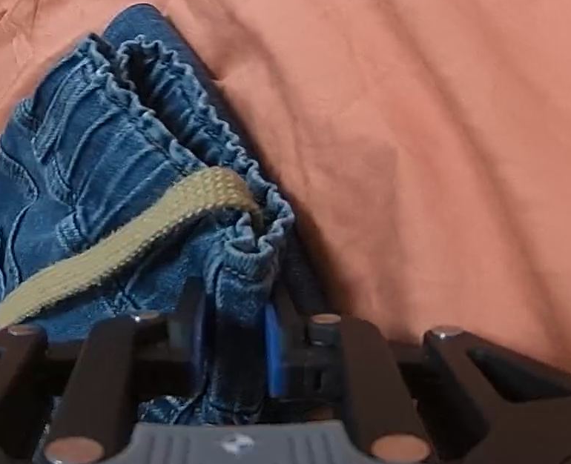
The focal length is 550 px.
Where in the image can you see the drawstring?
(127, 244)

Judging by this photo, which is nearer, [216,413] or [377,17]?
[216,413]

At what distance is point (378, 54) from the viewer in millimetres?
154

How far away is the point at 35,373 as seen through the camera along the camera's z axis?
0.080 m

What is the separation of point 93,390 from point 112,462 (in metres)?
0.018

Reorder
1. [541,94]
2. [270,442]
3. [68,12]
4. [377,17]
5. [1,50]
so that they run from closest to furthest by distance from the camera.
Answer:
[270,442], [541,94], [377,17], [68,12], [1,50]

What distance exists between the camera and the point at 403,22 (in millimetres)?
148

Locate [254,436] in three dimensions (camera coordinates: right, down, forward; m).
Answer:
(-0.003, 0.025, 0.064)

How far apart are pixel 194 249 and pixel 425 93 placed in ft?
0.233

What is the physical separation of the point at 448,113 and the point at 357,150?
3.1cm

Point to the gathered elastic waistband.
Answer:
[171, 112]

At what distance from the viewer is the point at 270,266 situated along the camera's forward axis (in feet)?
0.404

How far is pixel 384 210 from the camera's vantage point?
0.139 m

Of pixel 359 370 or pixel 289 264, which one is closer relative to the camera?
pixel 359 370

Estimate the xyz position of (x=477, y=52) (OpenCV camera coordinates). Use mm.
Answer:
(48, -42, 125)

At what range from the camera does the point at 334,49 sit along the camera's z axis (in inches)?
6.65

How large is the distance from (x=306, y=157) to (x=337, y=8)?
0.168 feet

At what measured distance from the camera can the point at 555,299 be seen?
0.101m

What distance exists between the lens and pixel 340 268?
14.4 centimetres
